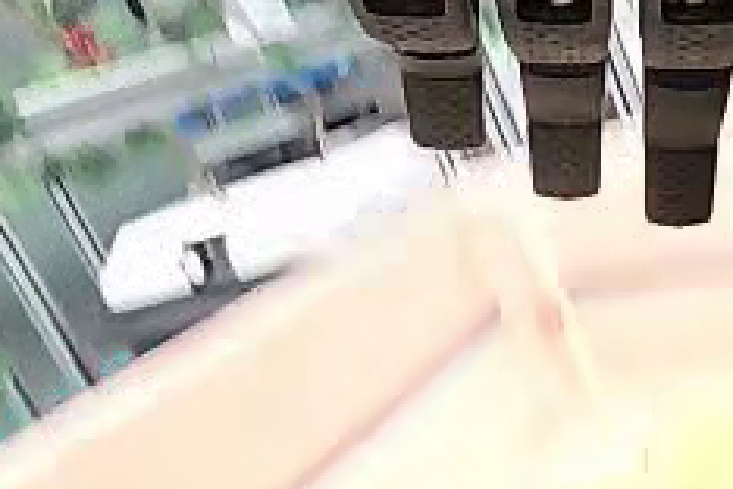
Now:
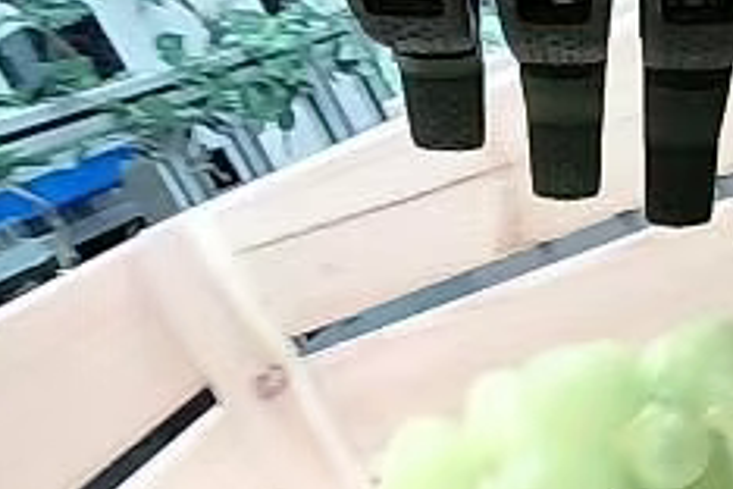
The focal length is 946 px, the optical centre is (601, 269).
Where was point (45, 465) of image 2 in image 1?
[362, 337]
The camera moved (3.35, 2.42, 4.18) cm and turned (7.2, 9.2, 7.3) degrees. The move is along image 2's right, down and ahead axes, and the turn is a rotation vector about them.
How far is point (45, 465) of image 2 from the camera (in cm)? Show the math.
Same point in image 1: (362, 337)
Lens distortion: small
With the camera's turn undone = (362, 337) rotated by (-7.2, -9.2, -7.3) degrees = (205, 508)
Disparity in x = 205 - 45 = 160 px
Pixels from centre = 205 - 601 = -396 px
Depth = (focal length * move right - pixels from centre * move ahead) / disparity = (946 * 3.35 - (-396) * 4.18) / 160 = (3169.1 - (-1655.28)) / 160 = 4824.38 / 160 = 30.2 cm
